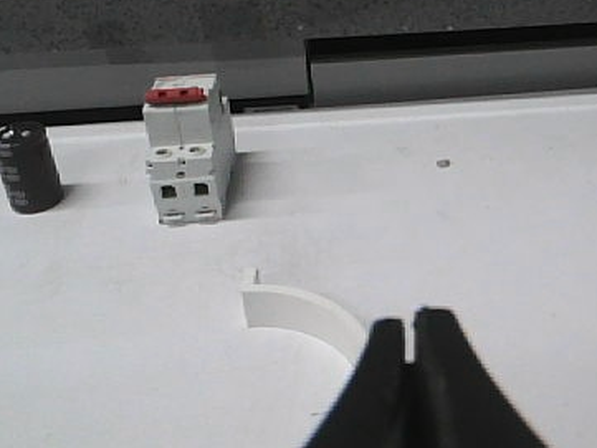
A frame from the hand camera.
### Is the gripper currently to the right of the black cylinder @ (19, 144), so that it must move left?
yes

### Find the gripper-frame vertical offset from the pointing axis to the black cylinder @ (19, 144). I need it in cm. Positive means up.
-8.5

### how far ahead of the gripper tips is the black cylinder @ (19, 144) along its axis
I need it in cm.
33.3

